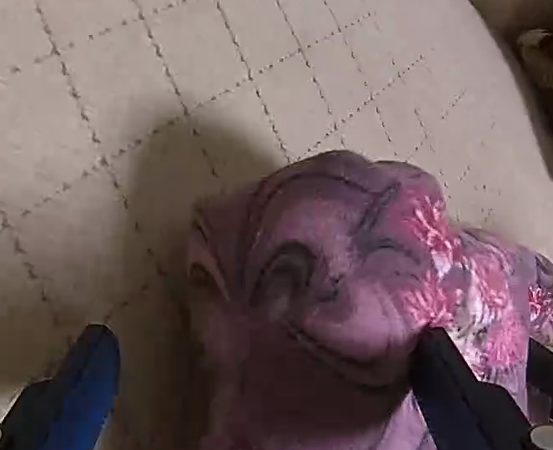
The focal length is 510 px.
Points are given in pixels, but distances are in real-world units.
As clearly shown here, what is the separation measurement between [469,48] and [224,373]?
0.33 m

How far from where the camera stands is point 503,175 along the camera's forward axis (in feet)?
1.11

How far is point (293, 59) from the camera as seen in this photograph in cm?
20.8

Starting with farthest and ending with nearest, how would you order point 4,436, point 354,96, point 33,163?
point 354,96 > point 33,163 > point 4,436

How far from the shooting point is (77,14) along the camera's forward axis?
0.14m

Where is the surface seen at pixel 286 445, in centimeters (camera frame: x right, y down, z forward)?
(0.2, 4.8, 10.4)

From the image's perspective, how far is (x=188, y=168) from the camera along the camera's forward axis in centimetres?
16.1

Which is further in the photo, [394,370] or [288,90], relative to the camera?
[288,90]

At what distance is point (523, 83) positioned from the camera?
0.41 m

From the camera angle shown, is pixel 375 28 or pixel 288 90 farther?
pixel 375 28

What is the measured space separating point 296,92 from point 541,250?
0.27 metres

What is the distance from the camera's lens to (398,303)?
4.20 inches

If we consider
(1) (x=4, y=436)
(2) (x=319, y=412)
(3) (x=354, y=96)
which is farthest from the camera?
(3) (x=354, y=96)

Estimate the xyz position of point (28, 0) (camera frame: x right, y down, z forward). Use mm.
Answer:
(-74, -66, 129)

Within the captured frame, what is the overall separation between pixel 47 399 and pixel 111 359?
0.96 inches

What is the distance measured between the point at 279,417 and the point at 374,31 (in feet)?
0.72

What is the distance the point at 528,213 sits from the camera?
360 millimetres

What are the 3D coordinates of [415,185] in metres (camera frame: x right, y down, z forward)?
(0.033, -0.009, 0.119)

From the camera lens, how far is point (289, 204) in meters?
0.11

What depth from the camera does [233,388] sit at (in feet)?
0.36

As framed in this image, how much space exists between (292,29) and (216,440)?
170 mm

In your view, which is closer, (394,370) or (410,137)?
(394,370)

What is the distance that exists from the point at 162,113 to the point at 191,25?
4.0 centimetres
